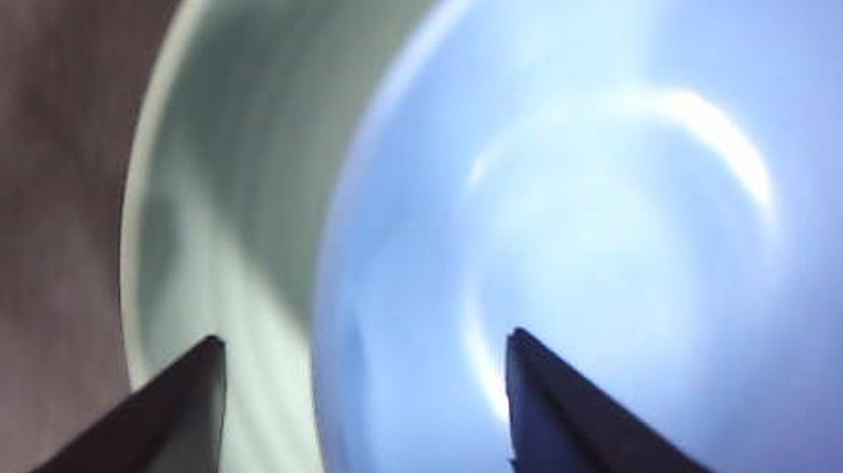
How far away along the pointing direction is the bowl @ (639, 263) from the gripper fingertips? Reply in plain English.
That'd be 51 millimetres.

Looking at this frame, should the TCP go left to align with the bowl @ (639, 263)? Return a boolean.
false

